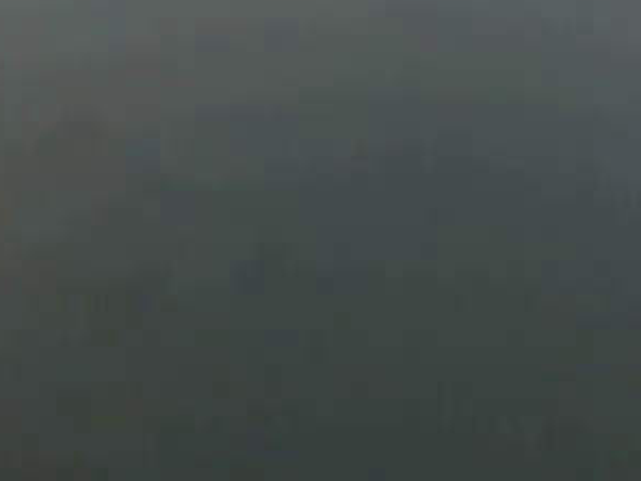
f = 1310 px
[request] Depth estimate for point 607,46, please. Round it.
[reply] 41 cm from the camera.
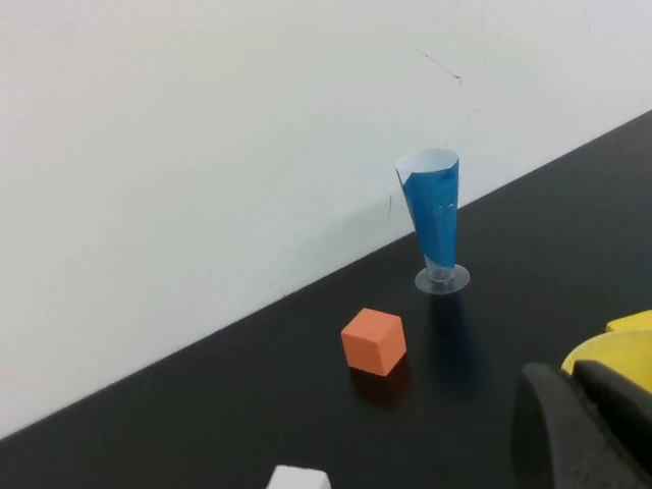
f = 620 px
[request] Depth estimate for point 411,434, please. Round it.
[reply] 45 cm from the camera.
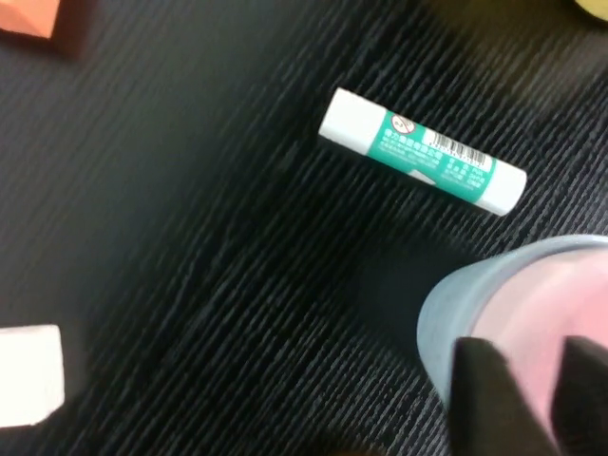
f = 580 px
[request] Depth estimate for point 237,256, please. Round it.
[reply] 26 cm from the camera.
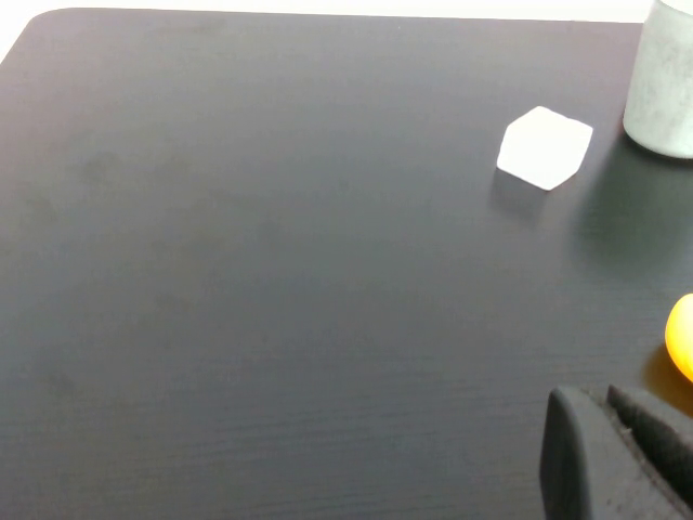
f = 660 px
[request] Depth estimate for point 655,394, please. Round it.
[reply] 26 cm from the camera.
